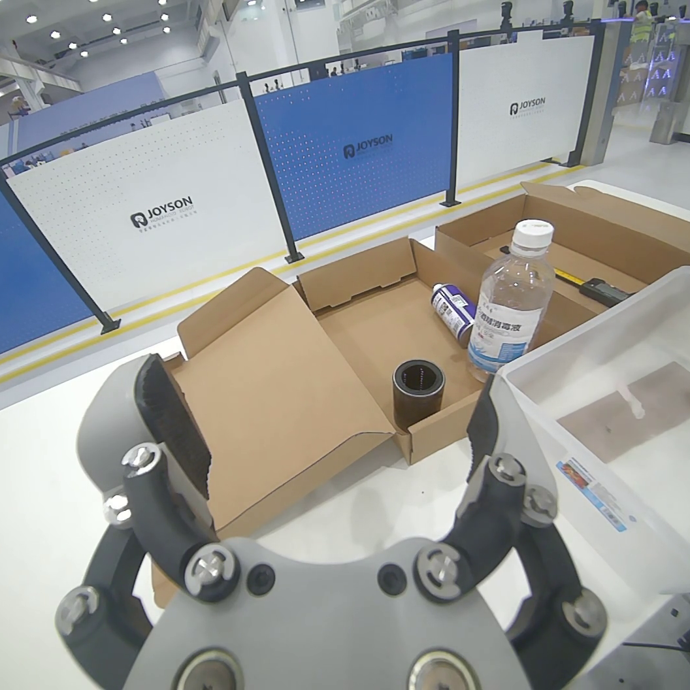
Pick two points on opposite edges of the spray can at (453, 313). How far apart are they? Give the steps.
Real span ≈ 4.5 cm
Edges: (443, 321), (470, 300)
Span in the image = √((470 − 443)² + (321 − 300)²) = 34 px
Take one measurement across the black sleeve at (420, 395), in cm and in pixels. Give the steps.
Real span ≈ 4.7 cm
Edges: (393, 395), (442, 395)
Span in the image = 442 − 393 = 49 px
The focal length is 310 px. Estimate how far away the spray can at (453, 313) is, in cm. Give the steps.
Distance = focal length × real span ÷ span in the image = 310 × 4.5 ÷ 34 = 41.0 cm
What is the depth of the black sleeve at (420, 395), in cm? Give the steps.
Distance = focal length × real span ÷ span in the image = 310 × 4.7 ÷ 49 = 29.7 cm
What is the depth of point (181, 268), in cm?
228.8
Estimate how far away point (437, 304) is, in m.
0.447
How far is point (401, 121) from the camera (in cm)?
218.3
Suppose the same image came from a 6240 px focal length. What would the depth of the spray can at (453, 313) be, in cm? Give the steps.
Distance = focal length × real span ÷ span in the image = 6240 × 4.5 ÷ 34 = 825.9 cm
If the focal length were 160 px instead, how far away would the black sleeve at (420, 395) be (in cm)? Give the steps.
Distance = focal length × real span ÷ span in the image = 160 × 4.7 ÷ 49 = 15.3 cm
